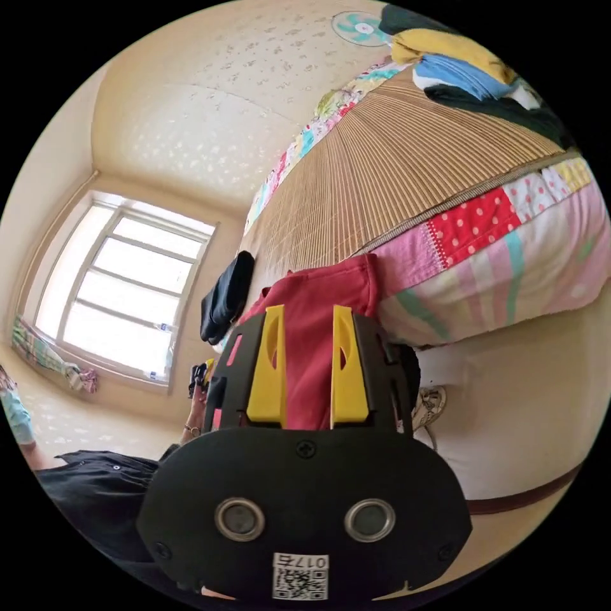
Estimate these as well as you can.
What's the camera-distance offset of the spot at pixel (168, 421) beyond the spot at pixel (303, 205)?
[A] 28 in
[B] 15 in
A

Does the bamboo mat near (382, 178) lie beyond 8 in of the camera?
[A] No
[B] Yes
B

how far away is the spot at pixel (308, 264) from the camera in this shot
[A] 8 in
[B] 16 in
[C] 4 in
B

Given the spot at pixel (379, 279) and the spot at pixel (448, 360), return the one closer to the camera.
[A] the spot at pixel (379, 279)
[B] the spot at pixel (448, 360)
A

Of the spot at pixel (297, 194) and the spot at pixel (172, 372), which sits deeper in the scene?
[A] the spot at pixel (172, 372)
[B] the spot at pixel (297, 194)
A

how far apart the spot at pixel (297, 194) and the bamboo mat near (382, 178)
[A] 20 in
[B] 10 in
A

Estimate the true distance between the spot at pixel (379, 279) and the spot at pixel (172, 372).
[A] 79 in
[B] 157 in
A

